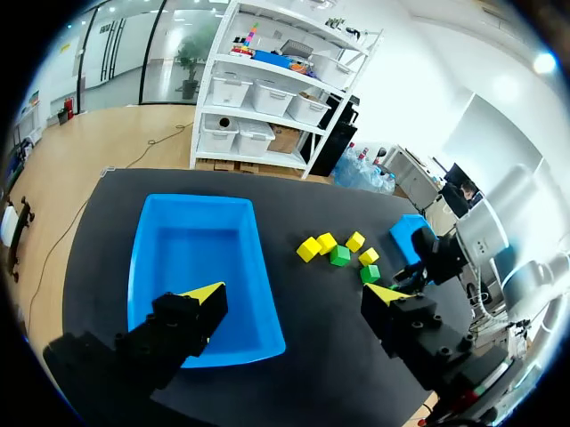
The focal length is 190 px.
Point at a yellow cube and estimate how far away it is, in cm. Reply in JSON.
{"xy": [312, 246], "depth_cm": 33.5}
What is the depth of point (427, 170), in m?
2.111
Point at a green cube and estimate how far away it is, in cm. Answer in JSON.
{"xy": [339, 253], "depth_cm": 35.4}
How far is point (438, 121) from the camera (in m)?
2.129
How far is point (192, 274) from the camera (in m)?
0.240
